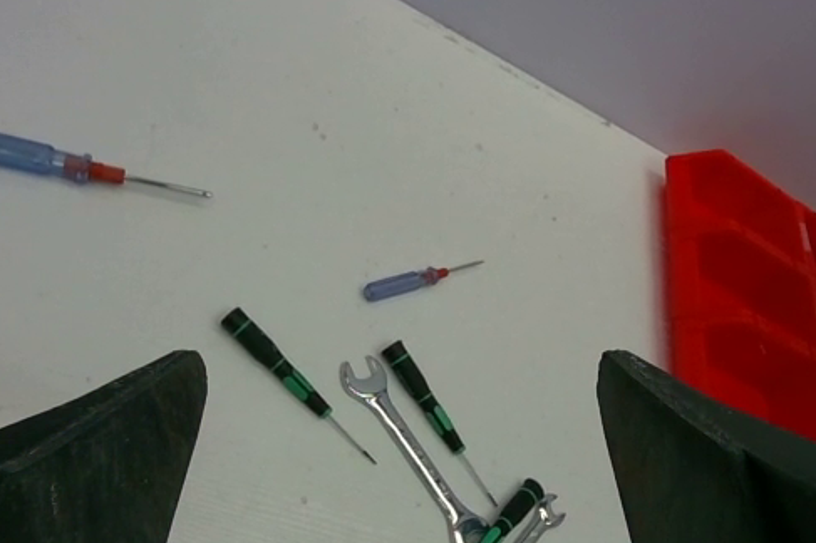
[request] Treating the image as a 2D array with row 0 at the bottom, is the large blue-handled screwdriver near [27, 155] in a higher-numbered row than the small blue screwdriver near [408, 284]?
[reply] yes
[request] Picture this frame reflected across its vertical center line. On which side of the silver wrench near [413, 451], right or left, does the large blue-handled screwdriver near [27, 155] land?
[reply] right
[request] If the large blue-handled screwdriver near [27, 155] slid steadily leftward across the picture while the silver wrench near [413, 451] stayed put, would their side-to-side gap shrink at first?
[reply] no
